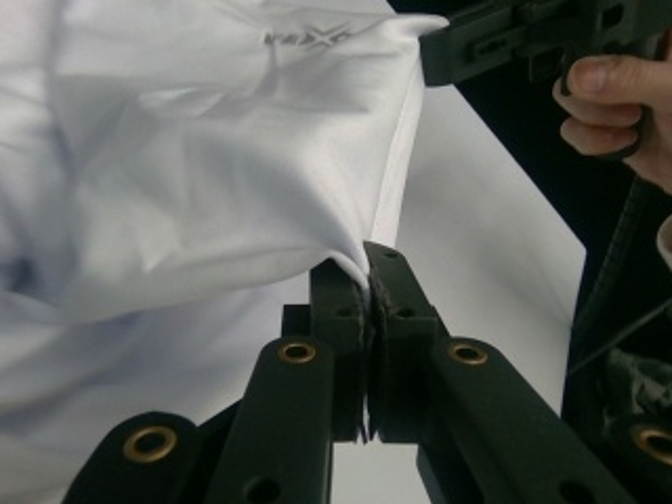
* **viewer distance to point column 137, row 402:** 13.6 cm
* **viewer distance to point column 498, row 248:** 36.6 cm
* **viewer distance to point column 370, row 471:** 18.2 cm
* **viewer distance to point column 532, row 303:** 35.9 cm
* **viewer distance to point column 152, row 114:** 13.1 cm
